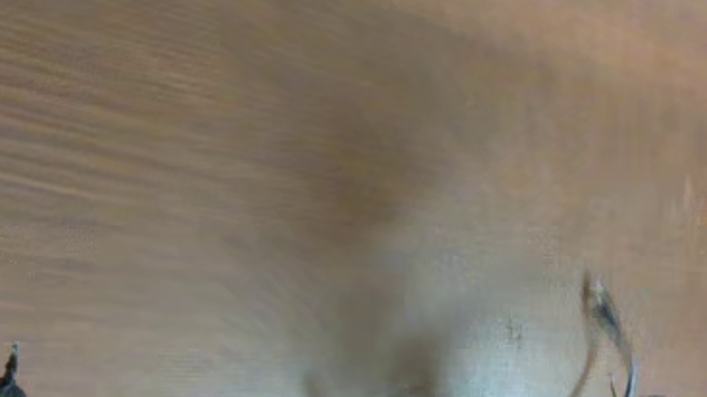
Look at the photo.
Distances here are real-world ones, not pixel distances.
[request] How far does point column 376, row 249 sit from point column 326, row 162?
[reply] 0.052 metres
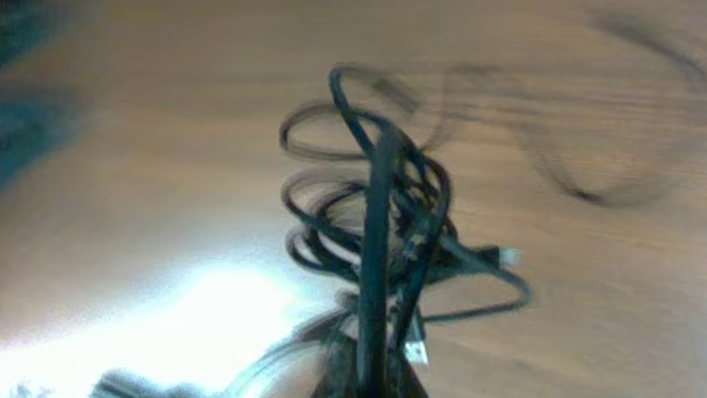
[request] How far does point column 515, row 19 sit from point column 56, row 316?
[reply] 0.664 metres
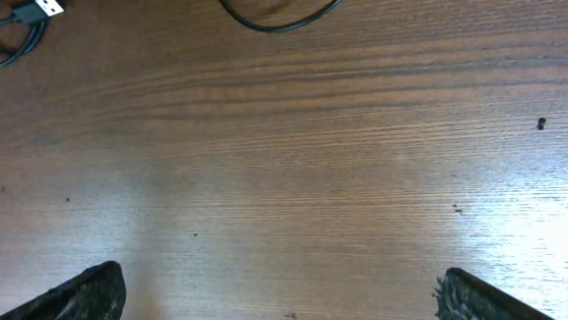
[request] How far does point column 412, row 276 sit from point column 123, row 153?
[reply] 0.243 metres
